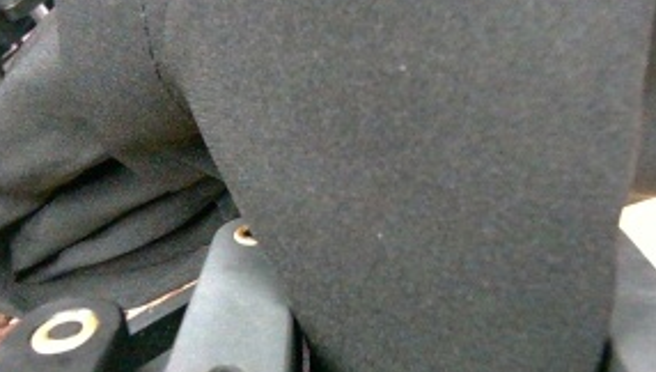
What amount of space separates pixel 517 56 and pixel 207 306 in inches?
1.94

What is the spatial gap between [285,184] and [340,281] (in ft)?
0.047

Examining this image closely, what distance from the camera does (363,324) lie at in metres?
0.065

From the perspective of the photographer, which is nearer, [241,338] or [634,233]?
[241,338]

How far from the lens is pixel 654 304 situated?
0.064 metres

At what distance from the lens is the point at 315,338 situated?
6.9 cm

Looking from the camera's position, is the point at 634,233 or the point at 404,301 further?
the point at 634,233

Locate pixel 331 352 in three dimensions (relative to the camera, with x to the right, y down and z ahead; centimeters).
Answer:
(0.1, 2.3, 6.8)

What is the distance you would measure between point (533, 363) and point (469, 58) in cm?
3.7

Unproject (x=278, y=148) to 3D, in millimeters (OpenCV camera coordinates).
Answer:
(-6, -5, 65)

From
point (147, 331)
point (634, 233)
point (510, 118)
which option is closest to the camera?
point (510, 118)

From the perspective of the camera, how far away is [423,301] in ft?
0.200

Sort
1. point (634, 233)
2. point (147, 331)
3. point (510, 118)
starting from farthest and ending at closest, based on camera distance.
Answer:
point (634, 233)
point (147, 331)
point (510, 118)

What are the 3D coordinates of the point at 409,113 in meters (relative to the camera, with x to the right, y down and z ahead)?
(0.009, -0.008, 0.056)

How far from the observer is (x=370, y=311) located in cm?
6.4

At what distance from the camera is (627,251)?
0.248 ft

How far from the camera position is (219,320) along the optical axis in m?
0.065

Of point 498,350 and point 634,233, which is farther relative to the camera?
point 634,233

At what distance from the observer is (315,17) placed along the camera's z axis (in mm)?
57

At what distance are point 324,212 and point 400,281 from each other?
0.042 feet

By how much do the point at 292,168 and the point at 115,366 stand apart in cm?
3.3

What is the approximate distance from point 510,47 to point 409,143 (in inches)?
0.59

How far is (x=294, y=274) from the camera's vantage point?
2.69 inches
